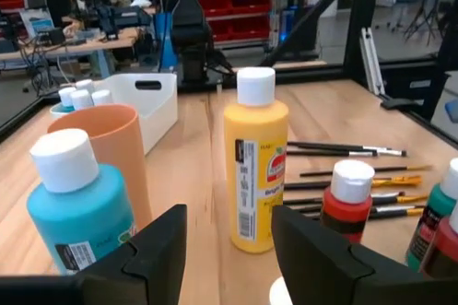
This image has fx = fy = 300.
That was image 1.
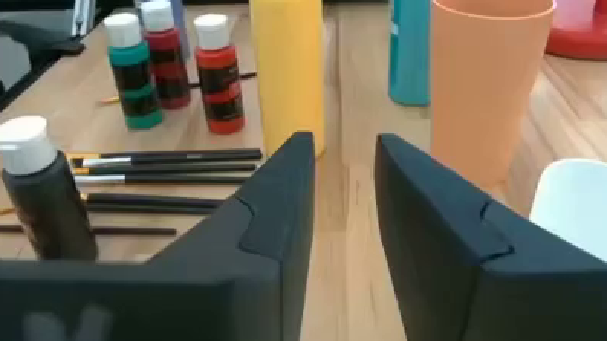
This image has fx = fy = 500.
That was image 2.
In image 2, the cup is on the right.
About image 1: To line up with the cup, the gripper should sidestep left.
